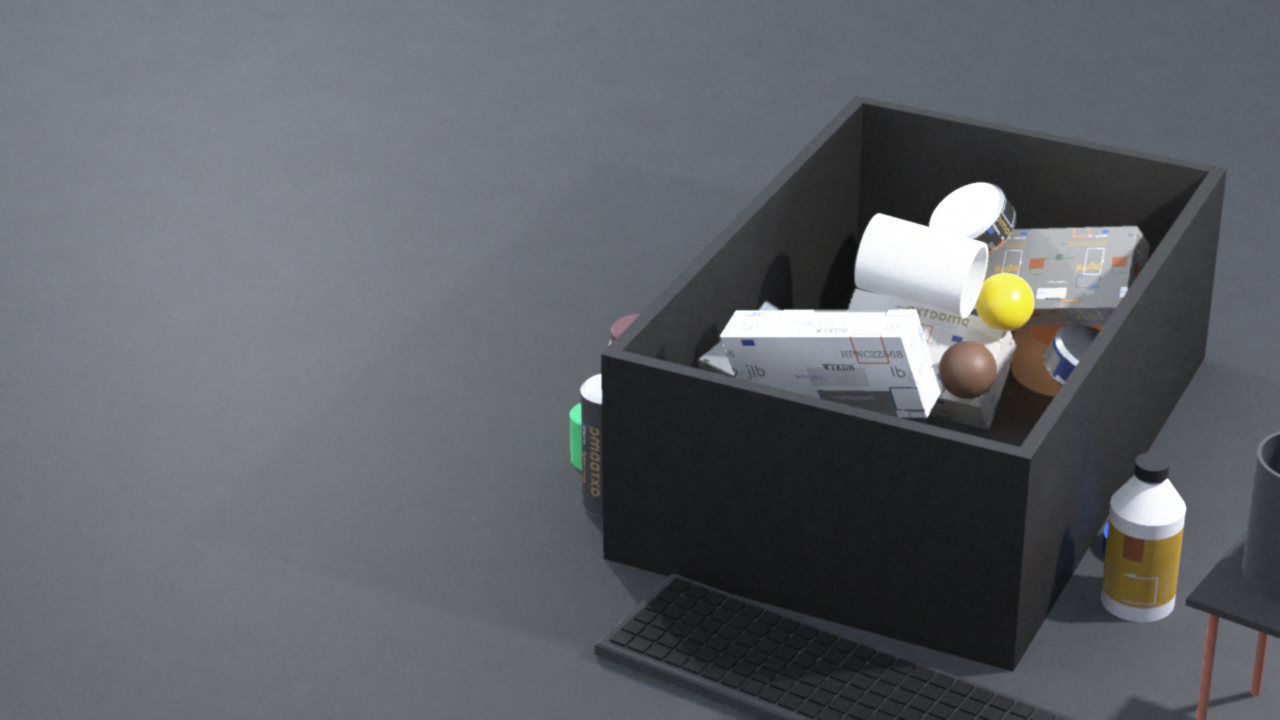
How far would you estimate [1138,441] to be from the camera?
265.9cm

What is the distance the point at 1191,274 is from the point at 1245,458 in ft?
0.62

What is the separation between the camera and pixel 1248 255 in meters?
3.06

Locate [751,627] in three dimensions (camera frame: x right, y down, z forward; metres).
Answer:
(0.098, 0.236, 2.429)

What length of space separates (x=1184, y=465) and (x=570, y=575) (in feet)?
2.04

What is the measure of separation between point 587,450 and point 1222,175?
70.4 centimetres

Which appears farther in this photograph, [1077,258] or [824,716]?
[1077,258]

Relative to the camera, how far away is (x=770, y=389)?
238.7 centimetres

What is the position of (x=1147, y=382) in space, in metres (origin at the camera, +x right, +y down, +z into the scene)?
(0.486, 0.022, 2.637)

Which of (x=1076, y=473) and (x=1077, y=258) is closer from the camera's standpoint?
(x=1076, y=473)

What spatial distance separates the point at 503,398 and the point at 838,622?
0.50 metres

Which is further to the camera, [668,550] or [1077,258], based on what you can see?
[1077,258]

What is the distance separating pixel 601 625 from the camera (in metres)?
2.46

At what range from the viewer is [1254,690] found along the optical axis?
2367 mm

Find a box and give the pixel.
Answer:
(837, 357)

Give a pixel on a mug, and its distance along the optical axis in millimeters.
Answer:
(921,265), 2631 millimeters

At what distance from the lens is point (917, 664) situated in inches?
93.95

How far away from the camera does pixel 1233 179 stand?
10.566ft

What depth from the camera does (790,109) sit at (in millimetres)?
3390
